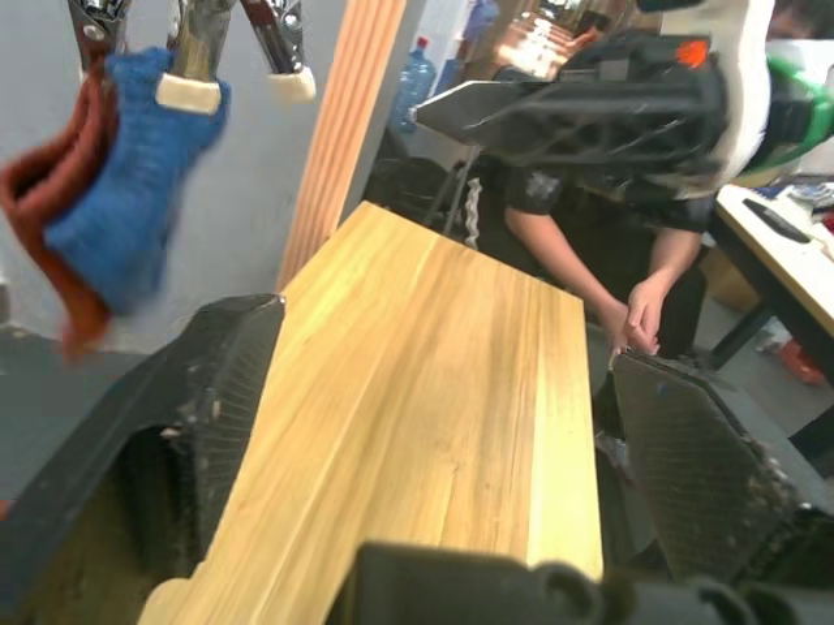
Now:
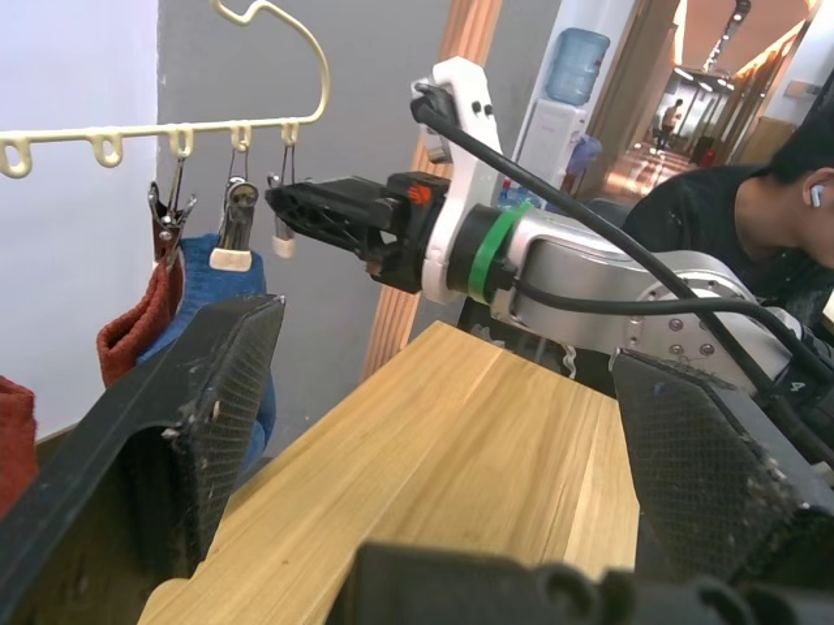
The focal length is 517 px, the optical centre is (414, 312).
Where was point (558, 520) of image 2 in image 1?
[523, 417]
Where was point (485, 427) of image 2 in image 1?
[434, 323]
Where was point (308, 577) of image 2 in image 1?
[275, 516]
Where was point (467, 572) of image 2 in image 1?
on the gripper
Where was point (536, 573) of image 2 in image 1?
on the gripper
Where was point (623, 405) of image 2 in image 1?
on the gripper
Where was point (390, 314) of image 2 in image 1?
[319, 197]
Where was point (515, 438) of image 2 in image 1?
[466, 332]
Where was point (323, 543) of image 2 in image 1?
[285, 474]
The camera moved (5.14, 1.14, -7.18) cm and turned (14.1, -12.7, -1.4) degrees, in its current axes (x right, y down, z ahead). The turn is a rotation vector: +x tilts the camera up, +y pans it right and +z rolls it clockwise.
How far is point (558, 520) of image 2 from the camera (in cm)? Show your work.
Match in image 1: (523, 417)
Lens distortion: small
Without the rotation = (523, 417) rotated by (-14.1, 12.7, 1.4) degrees = (663, 580)
Disparity in x = 663 - 558 = 105 px
Pixels from centre = 663 - 414 = 249 px
Depth = (focal length * move right - pixels from centre * move ahead) / disparity = (517 * 5.14 - 249 * (-7.18)) / 105 = (2657.38 - (-1787.82)) / 105 = 4445.2 / 105 = 42.3 cm
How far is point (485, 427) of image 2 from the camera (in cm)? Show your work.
Match in image 1: (434, 323)
Lens distortion: small
Without the rotation = (434, 323) rotated by (-14.1, 12.7, 1.4) degrees = (553, 459)
Disparity in x = 553 - 485 = 68 px
Pixels from centre = 553 - 414 = 139 px
Depth = (focal length * move right - pixels from centre * move ahead) / disparity = (517 * 5.14 - 139 * (-7.18)) / 68 = (2657.38 - (-998.02)) / 68 = 3655.4 / 68 = 53.8 cm
